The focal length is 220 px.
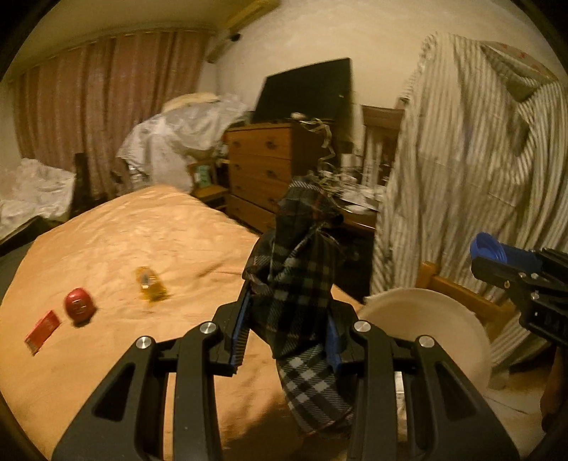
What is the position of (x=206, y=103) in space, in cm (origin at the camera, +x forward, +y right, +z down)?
(186.5, -83.9, -137.3)

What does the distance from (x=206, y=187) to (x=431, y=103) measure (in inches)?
73.95

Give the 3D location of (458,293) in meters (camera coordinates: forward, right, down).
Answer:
(0.350, 0.372, 0.129)

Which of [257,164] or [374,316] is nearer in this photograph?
[374,316]

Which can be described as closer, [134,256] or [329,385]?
[329,385]

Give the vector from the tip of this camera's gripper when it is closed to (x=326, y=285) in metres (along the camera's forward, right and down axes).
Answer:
(-0.037, 0.018, -0.012)

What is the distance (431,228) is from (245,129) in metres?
1.326

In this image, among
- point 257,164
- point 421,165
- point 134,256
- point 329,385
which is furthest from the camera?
point 257,164

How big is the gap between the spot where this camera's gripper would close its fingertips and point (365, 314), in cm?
23.2

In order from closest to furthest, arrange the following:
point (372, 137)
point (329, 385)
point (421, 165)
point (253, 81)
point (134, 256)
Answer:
point (329, 385)
point (134, 256)
point (421, 165)
point (372, 137)
point (253, 81)

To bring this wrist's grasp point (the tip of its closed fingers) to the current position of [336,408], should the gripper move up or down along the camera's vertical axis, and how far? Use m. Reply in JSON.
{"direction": "down", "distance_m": 0.035}

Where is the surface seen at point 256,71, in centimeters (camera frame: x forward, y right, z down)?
(165.7, -29.5, -157.3)

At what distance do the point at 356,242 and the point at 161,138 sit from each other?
1.759 m

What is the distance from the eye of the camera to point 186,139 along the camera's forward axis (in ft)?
5.369

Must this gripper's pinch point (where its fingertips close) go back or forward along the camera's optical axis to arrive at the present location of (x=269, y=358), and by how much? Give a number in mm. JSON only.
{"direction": "forward", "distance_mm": 128}

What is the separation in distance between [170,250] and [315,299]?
1.730 ft

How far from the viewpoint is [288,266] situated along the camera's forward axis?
88mm

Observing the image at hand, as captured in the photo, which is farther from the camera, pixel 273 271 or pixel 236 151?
pixel 236 151

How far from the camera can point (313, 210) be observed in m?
0.086

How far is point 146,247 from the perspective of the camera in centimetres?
53.0

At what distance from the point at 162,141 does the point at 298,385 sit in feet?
6.634

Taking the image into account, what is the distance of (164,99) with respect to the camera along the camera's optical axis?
1867mm

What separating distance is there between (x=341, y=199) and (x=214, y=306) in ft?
2.882

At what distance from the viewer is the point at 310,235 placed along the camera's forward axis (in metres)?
0.089

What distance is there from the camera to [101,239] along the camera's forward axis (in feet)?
1.920

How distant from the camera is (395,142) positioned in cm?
97.4

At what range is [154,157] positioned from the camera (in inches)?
61.03
